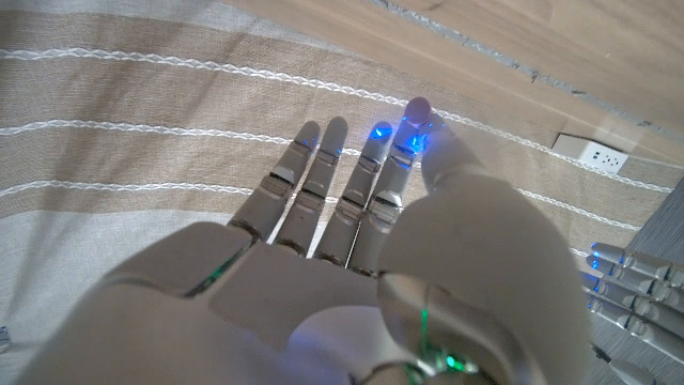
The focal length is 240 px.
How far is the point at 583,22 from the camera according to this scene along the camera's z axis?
132 mm

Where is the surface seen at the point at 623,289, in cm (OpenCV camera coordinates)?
(29.9, 8.8, 25.8)

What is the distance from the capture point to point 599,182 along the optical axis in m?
0.641

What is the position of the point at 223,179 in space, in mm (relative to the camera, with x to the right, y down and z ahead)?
(-247, -41, 483)

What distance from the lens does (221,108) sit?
432 millimetres

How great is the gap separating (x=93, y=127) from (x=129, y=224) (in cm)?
17.6

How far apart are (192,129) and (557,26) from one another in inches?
19.77

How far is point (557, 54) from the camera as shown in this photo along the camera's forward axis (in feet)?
0.581

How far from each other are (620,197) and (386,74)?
741 millimetres

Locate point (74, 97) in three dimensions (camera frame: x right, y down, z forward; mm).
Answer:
(-463, -162, 408)

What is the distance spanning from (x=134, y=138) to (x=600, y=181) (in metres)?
1.082

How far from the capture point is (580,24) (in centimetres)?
13.3

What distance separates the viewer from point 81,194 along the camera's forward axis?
0.452m

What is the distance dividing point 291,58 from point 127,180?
373 mm

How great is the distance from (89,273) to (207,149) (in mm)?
374

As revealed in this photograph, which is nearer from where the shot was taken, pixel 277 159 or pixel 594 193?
pixel 277 159

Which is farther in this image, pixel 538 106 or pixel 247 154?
pixel 247 154

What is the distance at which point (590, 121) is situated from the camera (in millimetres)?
346

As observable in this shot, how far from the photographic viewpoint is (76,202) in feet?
1.498

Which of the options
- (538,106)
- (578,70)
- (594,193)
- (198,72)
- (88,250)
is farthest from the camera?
(594,193)

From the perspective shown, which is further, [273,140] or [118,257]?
[118,257]

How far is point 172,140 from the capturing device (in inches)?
17.28

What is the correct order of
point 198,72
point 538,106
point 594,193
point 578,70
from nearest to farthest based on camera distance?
point 578,70 < point 538,106 < point 198,72 < point 594,193
